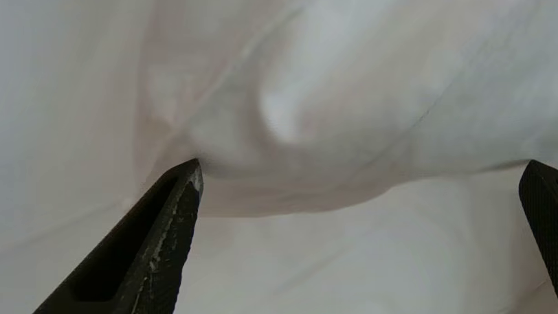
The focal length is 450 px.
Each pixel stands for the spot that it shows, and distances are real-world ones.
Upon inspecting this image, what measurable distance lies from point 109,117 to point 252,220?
0.073 m

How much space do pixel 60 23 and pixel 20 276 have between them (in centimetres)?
10.5

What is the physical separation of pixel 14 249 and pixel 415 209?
0.569 ft

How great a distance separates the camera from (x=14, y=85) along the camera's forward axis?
19.3 centimetres

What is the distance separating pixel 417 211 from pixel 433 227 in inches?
0.49

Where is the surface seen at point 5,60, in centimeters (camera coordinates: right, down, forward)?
(-10.9, -3.9, 19.4)

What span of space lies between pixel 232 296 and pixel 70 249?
6.8 centimetres

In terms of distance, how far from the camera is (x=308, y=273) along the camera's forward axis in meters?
0.201

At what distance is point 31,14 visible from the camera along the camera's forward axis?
0.654 ft

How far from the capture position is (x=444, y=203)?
21.8 centimetres

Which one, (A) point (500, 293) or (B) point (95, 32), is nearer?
(B) point (95, 32)

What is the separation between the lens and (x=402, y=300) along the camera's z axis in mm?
213

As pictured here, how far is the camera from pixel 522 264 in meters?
0.238

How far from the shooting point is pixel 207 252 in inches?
7.60

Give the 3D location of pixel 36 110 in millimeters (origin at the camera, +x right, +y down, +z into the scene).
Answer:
(-97, -18, 192)

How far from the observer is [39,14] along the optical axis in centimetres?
20.0

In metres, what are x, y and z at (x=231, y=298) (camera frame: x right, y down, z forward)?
(-0.020, 0.062, 0.193)

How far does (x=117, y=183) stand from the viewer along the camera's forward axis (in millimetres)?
190

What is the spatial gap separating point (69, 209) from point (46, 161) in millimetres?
21

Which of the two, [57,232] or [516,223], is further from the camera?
[516,223]
